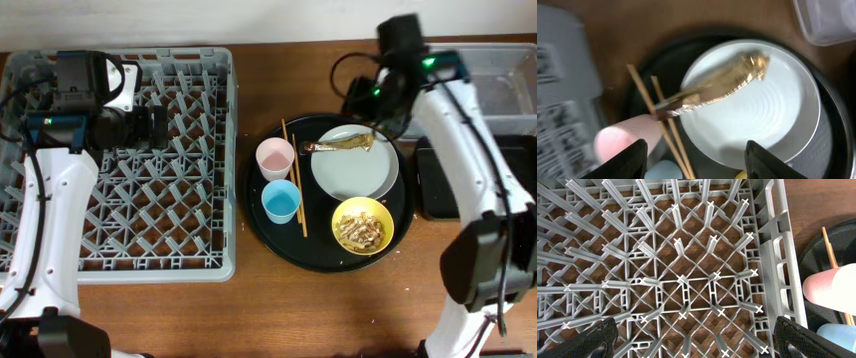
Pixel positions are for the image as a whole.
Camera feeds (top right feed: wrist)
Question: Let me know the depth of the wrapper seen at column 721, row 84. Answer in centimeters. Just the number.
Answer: 23.8

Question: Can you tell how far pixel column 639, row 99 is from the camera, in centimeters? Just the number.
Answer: 30.5

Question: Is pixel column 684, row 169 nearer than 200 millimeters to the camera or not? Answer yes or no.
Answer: No

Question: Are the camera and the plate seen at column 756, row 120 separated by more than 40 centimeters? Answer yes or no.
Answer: No

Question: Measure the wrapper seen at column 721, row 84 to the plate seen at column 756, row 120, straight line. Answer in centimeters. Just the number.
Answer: 7.8

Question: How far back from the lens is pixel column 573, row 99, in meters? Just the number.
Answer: 0.272

